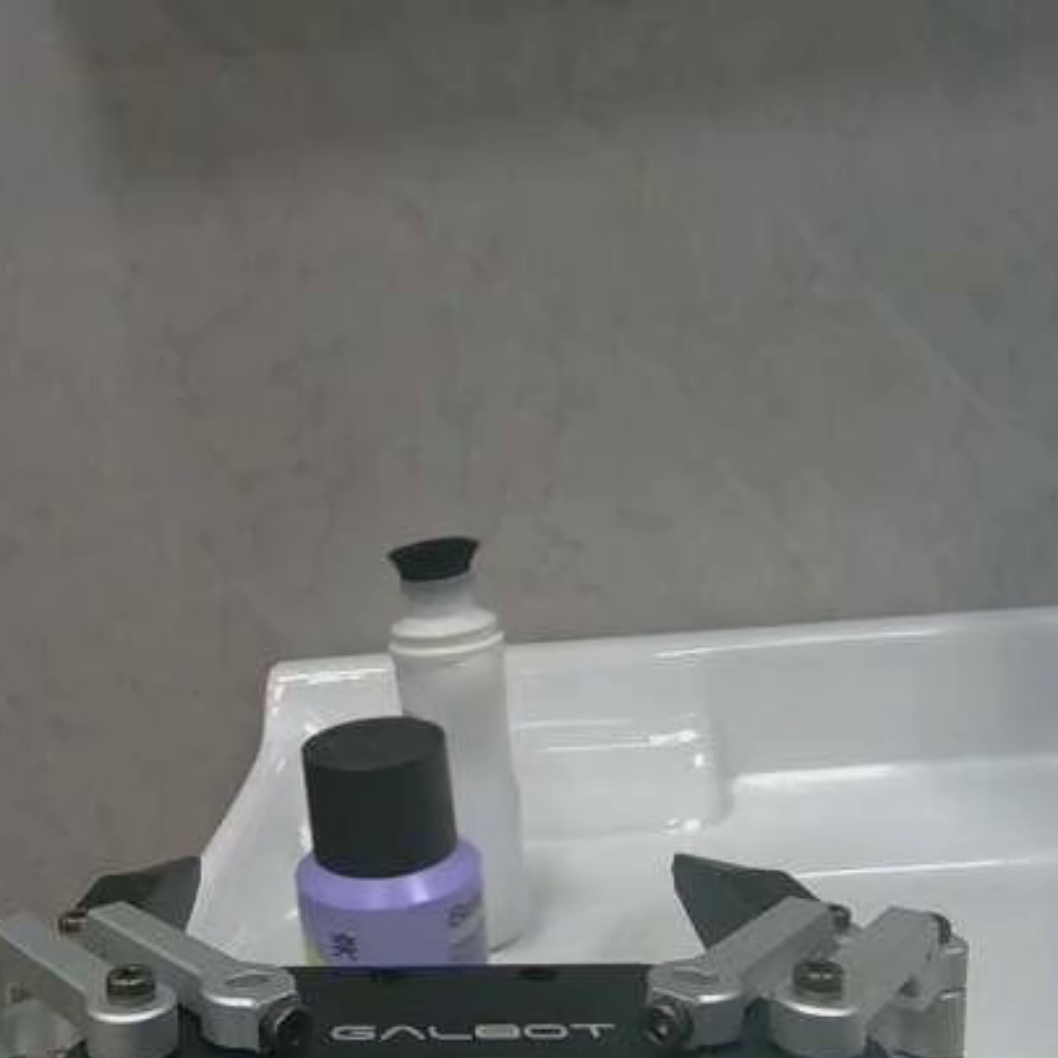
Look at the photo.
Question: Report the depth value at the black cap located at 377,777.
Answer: 23.2 cm.

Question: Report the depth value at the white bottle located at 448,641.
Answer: 34.6 cm.

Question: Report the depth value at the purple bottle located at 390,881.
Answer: 23.2 cm.

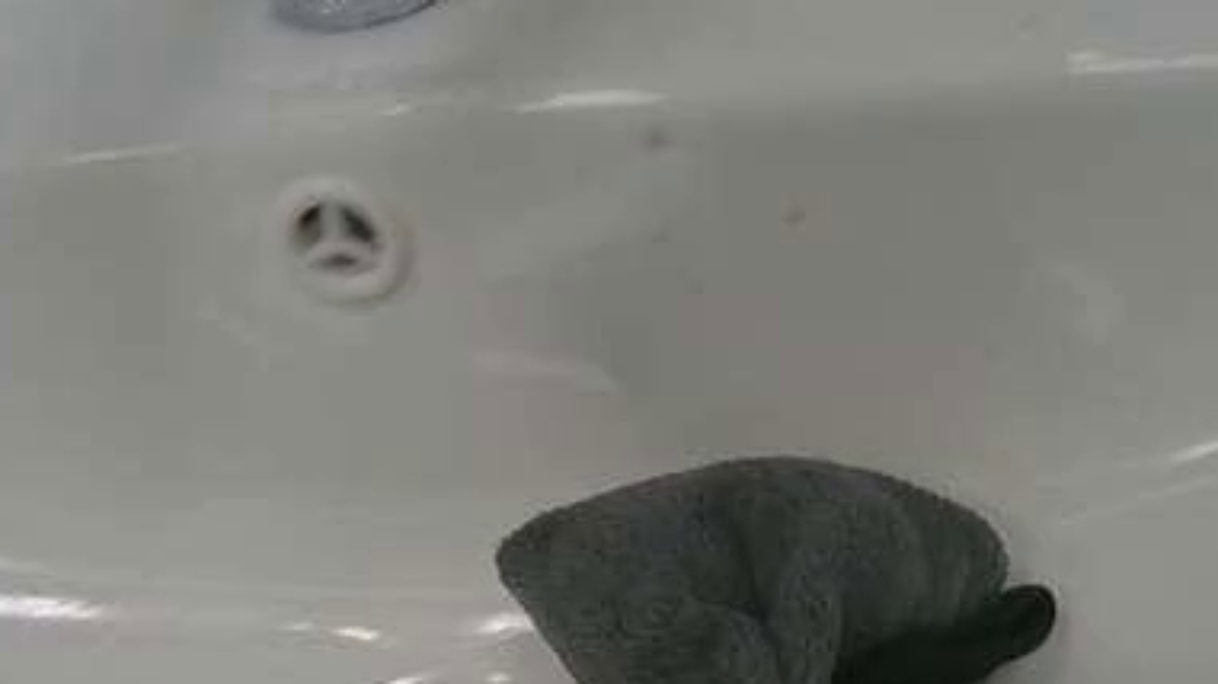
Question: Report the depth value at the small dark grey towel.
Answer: 21.4 cm.

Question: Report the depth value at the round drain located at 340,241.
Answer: 25.8 cm.

